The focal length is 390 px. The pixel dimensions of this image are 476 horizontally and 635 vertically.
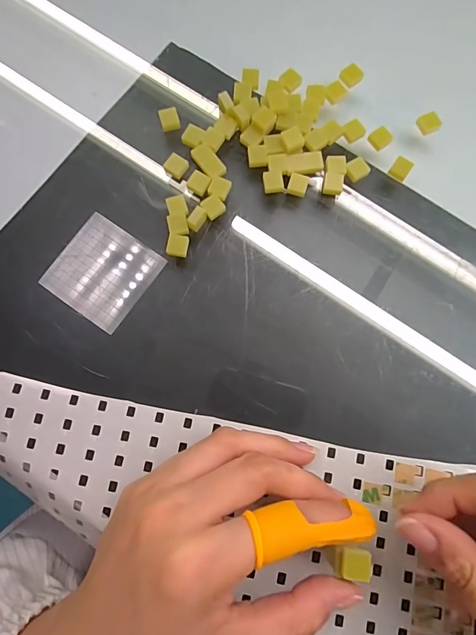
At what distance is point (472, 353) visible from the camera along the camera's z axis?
0.885 meters

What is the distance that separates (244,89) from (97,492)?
9.14 inches

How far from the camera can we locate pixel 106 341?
2.478 m

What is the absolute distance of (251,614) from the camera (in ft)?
0.498

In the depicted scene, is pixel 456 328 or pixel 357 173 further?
pixel 456 328

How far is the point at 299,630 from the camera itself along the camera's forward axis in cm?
15.0

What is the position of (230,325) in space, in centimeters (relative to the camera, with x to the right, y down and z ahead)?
(-2.2, 2.3, 109.3)

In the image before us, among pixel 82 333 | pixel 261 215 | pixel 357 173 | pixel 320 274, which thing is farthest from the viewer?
pixel 82 333

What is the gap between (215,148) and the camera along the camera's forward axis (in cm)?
22.1

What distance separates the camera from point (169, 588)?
12.9 centimetres

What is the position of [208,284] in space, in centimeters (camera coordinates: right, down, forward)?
(-8.2, -9.3, 109.2)

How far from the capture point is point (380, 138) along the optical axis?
223 mm

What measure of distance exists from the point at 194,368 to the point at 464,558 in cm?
93.5

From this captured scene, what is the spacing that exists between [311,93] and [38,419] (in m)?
0.232

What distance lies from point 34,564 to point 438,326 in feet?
3.061

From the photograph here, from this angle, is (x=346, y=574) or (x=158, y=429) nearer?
(x=346, y=574)

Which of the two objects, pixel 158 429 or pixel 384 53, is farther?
pixel 384 53

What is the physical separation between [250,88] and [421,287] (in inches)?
32.91

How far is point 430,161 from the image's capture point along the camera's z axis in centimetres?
109.7

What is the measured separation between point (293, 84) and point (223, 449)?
0.208m

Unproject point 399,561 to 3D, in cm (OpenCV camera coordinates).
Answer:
(7.7, 11.5, 18.5)

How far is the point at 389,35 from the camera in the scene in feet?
3.295

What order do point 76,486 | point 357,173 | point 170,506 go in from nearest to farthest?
point 170,506, point 76,486, point 357,173
